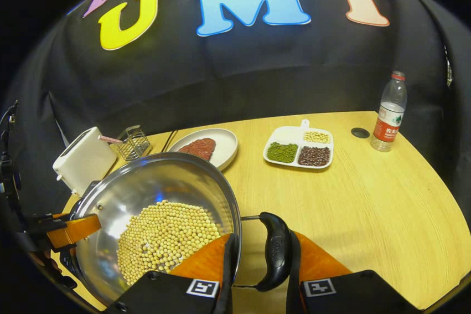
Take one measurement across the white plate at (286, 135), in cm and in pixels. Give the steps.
True size ≈ 16.3 cm
Edge pixels: (269, 138), (333, 148)
Size in pixels = √((333 − 269)² + (148 − 138)²) = 65 px
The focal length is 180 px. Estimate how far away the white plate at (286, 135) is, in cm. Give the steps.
Depth = focal length × true size / size in pixels = 180 × 16.3 / 65 = 45.1 cm
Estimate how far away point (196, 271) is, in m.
0.078
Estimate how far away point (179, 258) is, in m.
0.162
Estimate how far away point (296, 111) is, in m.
0.586
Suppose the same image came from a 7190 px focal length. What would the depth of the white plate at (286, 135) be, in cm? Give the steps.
Depth = focal length × true size / size in pixels = 7190 × 16.3 / 65 = 1803.0 cm
